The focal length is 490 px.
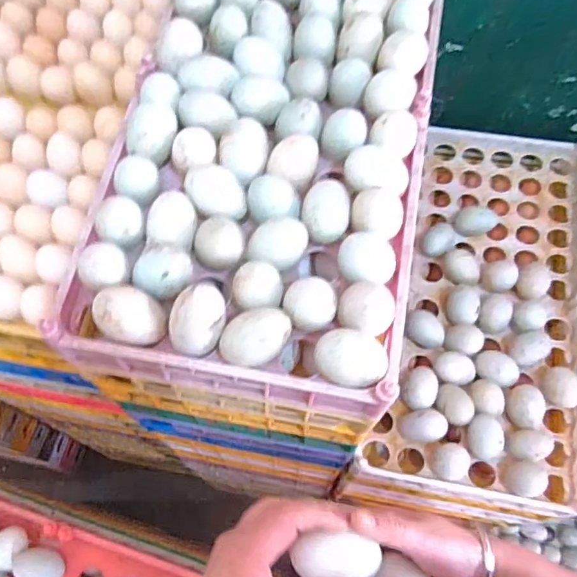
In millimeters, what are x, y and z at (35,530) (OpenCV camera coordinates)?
(-324, 310, 563)

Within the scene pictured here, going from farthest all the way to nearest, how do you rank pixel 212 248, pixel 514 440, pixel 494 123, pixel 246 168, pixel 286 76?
pixel 494 123, pixel 514 440, pixel 286 76, pixel 246 168, pixel 212 248

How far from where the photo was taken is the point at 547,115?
2.840 ft

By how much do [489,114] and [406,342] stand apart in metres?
0.419

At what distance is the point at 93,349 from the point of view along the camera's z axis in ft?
1.304

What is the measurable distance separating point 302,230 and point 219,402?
0.577 ft

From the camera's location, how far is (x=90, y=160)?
0.558m

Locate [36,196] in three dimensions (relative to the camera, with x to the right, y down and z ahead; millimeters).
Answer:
(-265, -89, 526)

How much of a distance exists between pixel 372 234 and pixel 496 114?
0.568m

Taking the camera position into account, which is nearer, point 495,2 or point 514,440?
point 514,440

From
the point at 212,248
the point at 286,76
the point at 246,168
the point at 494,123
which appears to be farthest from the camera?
the point at 494,123

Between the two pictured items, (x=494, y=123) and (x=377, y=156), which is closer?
(x=377, y=156)

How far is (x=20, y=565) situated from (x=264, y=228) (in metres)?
0.498

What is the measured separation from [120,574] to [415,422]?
431 millimetres

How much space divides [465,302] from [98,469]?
41.25 inches

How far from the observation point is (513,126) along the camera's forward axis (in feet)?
2.936

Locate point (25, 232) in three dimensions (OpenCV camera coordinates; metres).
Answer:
(-0.273, -0.051, 0.511)

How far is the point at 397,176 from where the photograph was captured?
47.9 cm

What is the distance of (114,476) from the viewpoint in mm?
1255

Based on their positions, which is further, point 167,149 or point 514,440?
point 514,440

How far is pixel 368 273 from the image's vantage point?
16.49 inches

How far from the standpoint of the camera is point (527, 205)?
83.7 cm

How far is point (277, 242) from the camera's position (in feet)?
1.434
